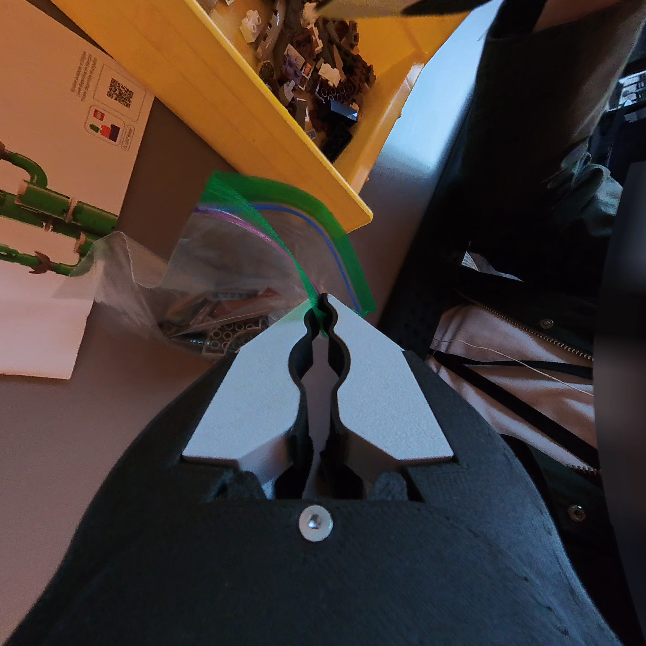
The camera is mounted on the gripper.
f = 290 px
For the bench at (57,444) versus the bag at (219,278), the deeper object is the bench.
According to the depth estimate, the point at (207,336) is 19.2 centimetres from the camera.
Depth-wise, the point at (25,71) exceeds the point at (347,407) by 7.8 centimetres.
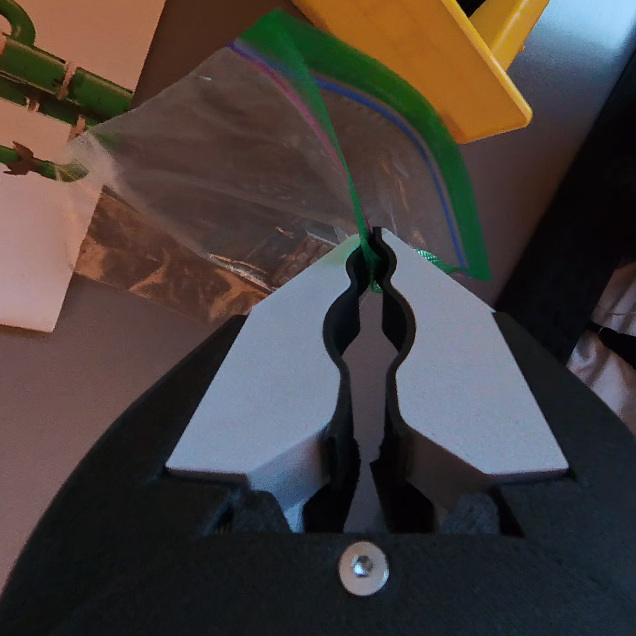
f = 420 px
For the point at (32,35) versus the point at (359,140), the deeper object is the point at (32,35).
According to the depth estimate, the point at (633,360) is 30.8 centimetres from the camera.
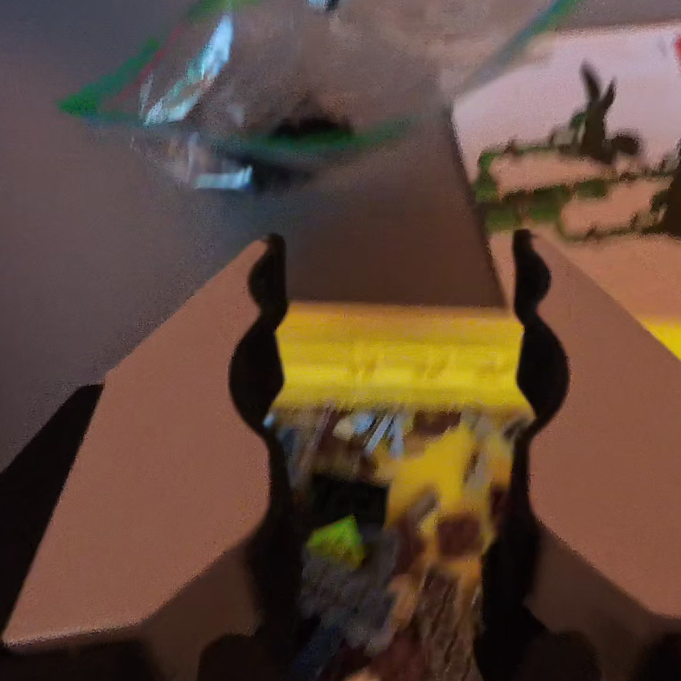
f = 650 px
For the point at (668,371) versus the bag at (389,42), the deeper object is the bag at (389,42).
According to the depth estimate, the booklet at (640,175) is 31.5 centimetres from the camera.
